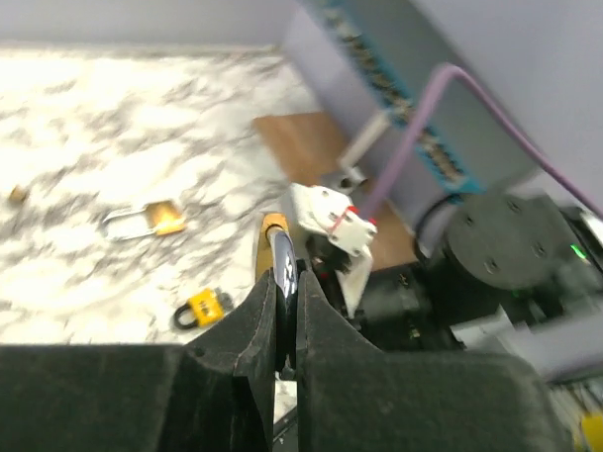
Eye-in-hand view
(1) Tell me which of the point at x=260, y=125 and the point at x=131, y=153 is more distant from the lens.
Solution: the point at x=260, y=125
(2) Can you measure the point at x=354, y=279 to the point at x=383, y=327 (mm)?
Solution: 55 millimeters
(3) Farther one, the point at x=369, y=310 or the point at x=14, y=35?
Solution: the point at x=14, y=35
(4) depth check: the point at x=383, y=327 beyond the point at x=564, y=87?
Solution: no
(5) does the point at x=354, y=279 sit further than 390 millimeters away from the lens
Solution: no
